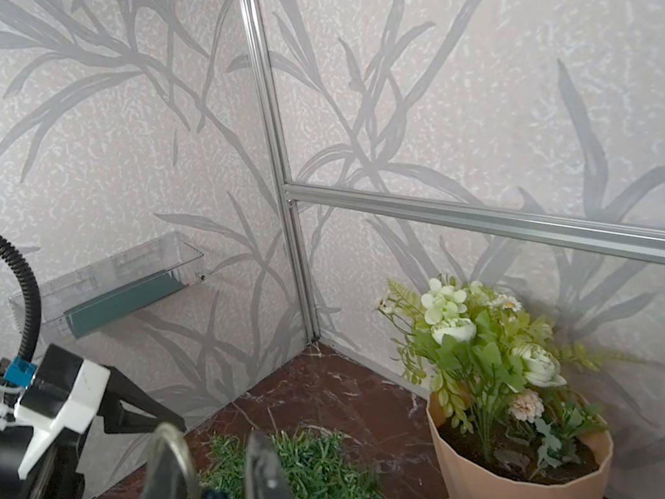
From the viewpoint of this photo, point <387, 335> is 104.9 cm away.
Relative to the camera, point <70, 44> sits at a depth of 65.3 cm.
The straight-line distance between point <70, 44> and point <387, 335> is 86.8 cm.
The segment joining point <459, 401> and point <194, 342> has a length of 55.4 cm.
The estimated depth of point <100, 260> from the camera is 77.5 cm.
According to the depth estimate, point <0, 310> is 65.9 cm from the camera.
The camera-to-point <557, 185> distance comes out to 69.3 cm.
